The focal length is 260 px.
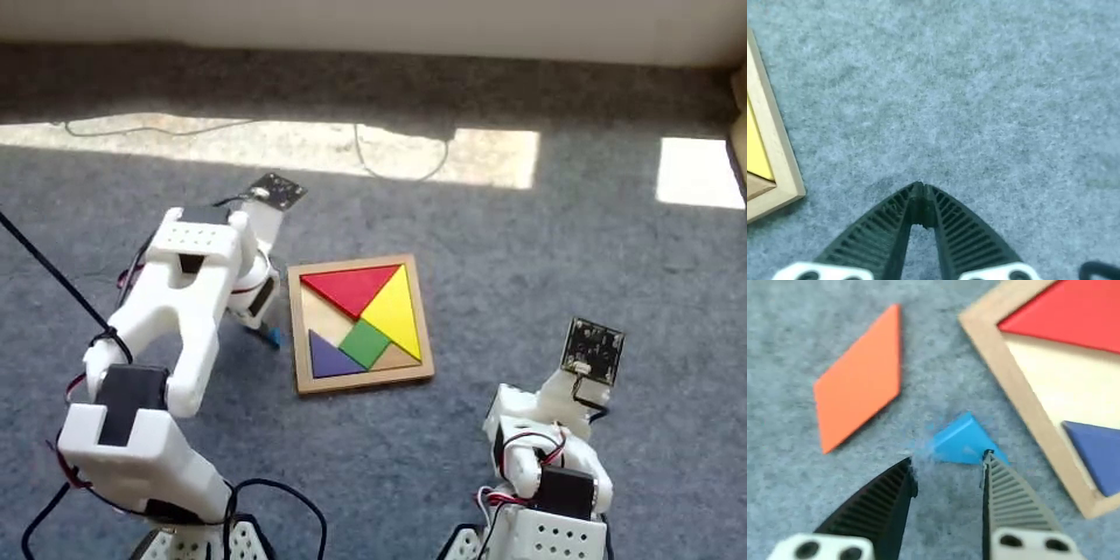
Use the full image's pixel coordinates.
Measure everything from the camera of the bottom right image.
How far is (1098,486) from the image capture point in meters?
0.13

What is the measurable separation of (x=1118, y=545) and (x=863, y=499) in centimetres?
15.7

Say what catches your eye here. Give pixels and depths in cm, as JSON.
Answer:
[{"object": "blue triangle", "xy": [962, 444], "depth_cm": 12.0}, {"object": "orange parallelogram", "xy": [859, 379], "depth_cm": 10.4}, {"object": "wooden tray", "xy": [1016, 391], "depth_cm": 10.6}]

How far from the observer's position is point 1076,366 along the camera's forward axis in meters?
0.11

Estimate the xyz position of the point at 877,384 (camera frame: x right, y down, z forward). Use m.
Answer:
(-0.022, -0.014, 0.104)

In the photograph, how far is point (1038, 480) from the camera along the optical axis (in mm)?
136

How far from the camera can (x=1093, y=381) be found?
0.364ft

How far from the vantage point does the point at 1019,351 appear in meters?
0.10

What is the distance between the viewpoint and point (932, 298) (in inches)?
3.89

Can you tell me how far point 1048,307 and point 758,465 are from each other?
14.8cm

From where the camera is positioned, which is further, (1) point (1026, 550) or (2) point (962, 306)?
(2) point (962, 306)

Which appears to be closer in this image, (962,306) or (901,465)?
(962,306)

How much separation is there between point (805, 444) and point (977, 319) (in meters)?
0.10

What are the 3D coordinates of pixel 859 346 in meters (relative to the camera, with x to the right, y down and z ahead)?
(-0.028, -0.027, 0.098)

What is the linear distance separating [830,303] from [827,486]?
0.292ft

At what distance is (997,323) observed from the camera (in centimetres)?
9.7

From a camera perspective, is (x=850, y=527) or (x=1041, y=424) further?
(x=1041, y=424)

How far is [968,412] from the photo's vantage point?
0.389ft
